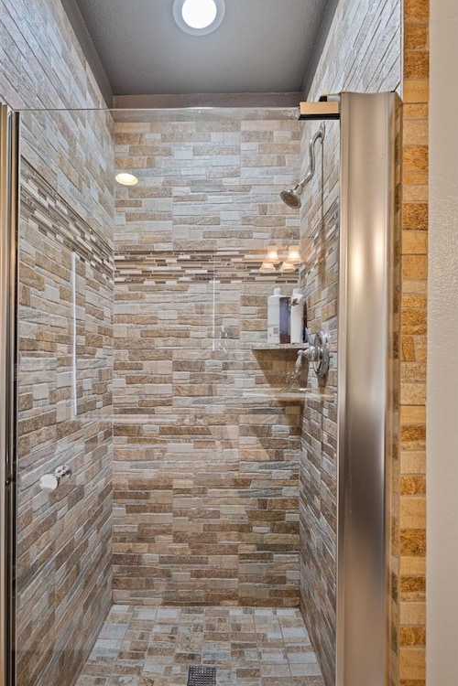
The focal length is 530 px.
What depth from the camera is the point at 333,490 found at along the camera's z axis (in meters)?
1.25

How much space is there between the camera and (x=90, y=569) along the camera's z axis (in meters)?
1.36

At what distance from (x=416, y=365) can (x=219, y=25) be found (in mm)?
1671

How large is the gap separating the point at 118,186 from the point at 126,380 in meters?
0.50

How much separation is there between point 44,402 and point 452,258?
103 cm

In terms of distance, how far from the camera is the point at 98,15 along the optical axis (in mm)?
2065

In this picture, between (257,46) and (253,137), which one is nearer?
(253,137)

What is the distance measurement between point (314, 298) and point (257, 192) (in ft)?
0.99

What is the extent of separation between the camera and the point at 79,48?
2059mm

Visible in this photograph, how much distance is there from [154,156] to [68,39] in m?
0.95

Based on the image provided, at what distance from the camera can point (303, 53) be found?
233cm

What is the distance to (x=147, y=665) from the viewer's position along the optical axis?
4.30 ft

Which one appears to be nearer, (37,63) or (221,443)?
(221,443)

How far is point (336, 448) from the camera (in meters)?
1.25

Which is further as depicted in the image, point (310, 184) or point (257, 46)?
point (257, 46)

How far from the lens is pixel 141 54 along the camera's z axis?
230 cm

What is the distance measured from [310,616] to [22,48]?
1699 millimetres

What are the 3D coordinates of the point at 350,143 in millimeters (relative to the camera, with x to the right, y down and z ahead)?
(280, -463, 1253)

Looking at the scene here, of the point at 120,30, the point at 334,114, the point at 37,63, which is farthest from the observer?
the point at 120,30

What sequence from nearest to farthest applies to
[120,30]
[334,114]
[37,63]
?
1. [334,114]
2. [37,63]
3. [120,30]

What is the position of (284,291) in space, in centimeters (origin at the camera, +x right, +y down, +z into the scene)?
(14, -13, 135)

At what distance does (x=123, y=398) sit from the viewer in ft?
4.49

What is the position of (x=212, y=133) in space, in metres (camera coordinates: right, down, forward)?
(-0.04, -0.52, 1.33)
